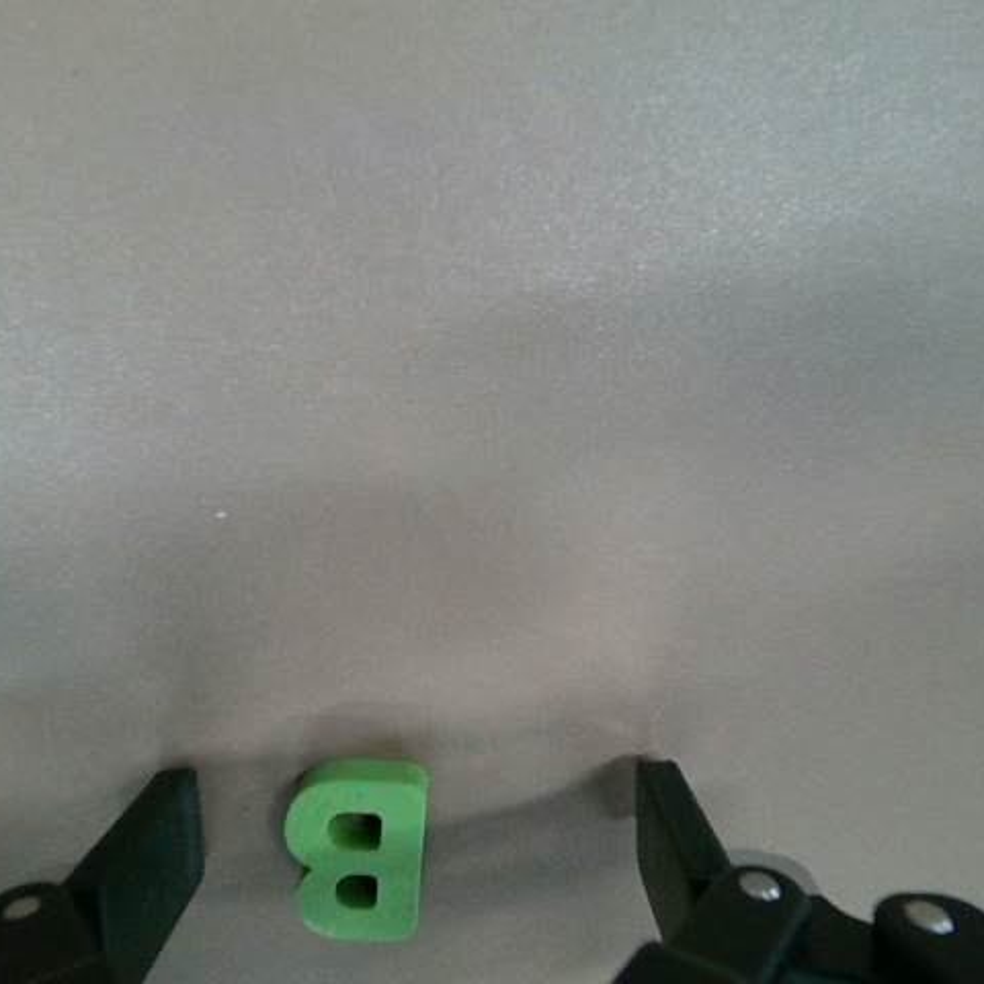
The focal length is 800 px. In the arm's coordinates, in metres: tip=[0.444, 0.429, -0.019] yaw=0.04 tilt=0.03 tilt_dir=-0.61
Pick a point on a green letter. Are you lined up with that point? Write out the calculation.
Green letter: at (355, 821)
Going straight down, the gripper lands at: (420, 784)
Error right in the picture ≈ -0.011 m
Error up in the picture ≈ 0.000 m
Picture right, in the arm's axes = (cos(yaw), sin(yaw)) = (cos(0.04), sin(0.04)) = (0.999, 0.040)
Picture up, in the arm's axes = (-sin(yaw), cos(yaw)) = (-0.040, 0.999)
Move = error right * picture right + error up * picture up = -0.011 * (0.999, 0.040) + 0.000 * (-0.040, 0.999) = (-0.011, 0.000) m
Target = tip + move = (0.444, 0.429) + (-0.011, 0.000) = (0.433, 0.429) m
Length of the move = sqrt((-0.011)^2 + 0.000^2) = 0.011 m
Lined up (within 0.02 m)? 0.011 < 0.02, so yes
